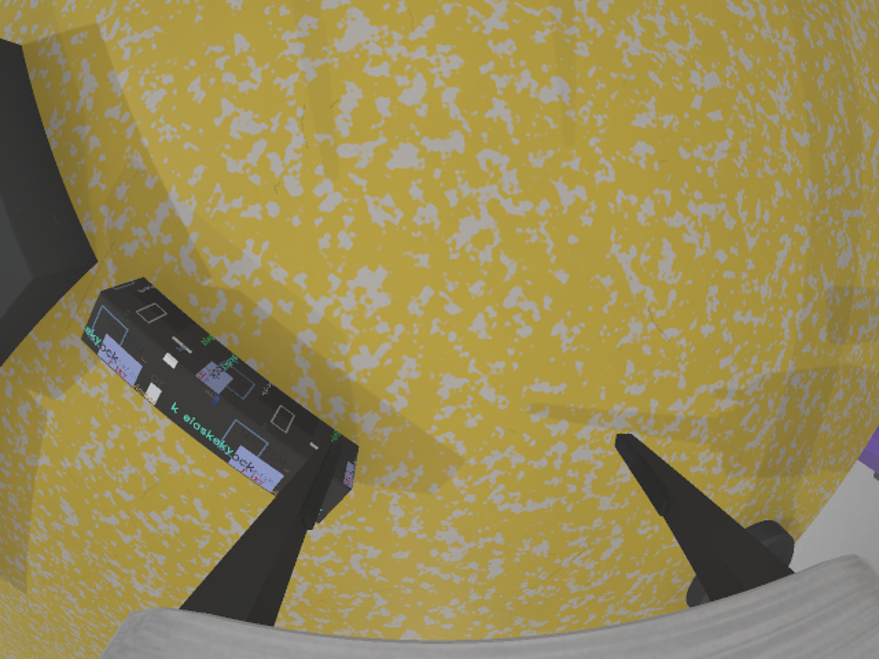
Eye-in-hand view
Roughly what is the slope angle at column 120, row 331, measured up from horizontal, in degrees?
approx. 0°
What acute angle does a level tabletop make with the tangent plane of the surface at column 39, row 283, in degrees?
approx. 89°
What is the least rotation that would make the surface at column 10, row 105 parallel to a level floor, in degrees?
approx. 90°
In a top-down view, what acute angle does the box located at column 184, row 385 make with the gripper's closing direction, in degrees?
approx. 42°
